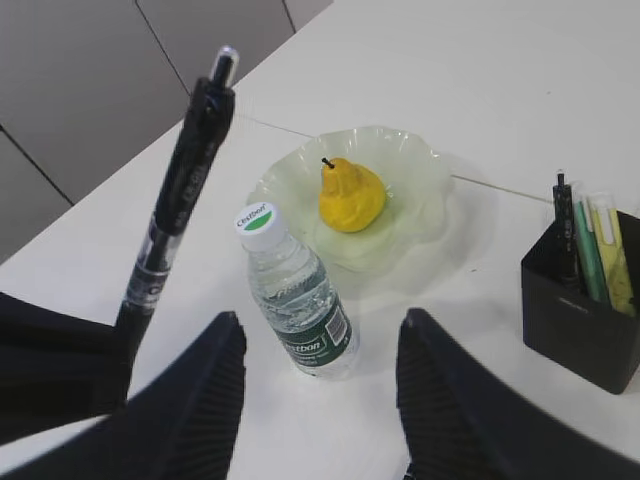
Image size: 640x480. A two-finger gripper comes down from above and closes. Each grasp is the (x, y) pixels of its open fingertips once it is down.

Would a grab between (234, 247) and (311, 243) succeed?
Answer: Yes

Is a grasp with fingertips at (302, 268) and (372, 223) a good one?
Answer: No

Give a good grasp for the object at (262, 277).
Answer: [[238, 273], [309, 233]]

